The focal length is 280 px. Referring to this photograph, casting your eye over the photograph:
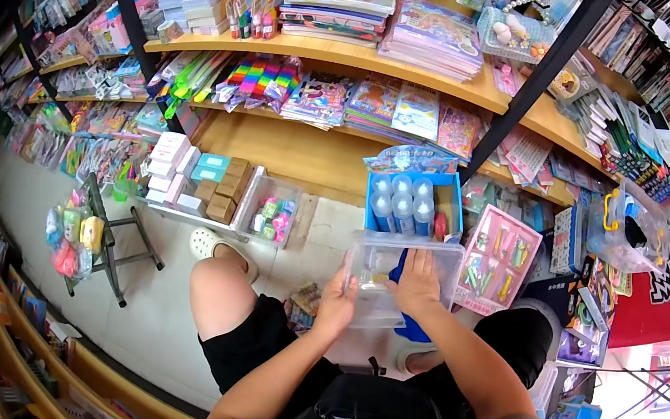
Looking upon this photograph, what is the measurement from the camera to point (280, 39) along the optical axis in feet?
1.607

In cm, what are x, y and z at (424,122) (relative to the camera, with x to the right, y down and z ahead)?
(19.8, -20.1, 59.1)

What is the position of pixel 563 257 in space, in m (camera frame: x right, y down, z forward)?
(0.638, 0.123, 0.583)

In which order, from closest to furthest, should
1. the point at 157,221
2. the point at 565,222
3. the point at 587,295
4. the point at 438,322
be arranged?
the point at 438,322 → the point at 587,295 → the point at 565,222 → the point at 157,221

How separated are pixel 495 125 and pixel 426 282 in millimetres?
377

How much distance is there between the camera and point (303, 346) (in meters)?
0.354

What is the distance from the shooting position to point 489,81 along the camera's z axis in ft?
1.600

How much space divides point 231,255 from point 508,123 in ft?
2.641

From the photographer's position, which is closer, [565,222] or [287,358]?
[287,358]

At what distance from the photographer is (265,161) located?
0.945 m

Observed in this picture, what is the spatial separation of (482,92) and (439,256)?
0.488 m

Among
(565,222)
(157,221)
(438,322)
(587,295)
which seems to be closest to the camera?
(438,322)

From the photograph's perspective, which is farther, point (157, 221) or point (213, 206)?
point (157, 221)

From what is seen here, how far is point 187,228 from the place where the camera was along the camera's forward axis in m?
0.908

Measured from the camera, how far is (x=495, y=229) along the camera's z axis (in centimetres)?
70.5

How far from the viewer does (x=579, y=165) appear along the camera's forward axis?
663 millimetres

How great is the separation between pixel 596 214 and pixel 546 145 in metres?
0.273

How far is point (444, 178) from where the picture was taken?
2.245ft

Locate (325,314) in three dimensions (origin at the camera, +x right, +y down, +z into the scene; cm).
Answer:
(-1.6, 14.8, 37.9)

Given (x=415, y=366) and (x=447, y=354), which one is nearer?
(x=447, y=354)

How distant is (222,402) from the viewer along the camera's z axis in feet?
1.013

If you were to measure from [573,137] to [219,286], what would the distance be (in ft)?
2.628

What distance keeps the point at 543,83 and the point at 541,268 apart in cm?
62.3
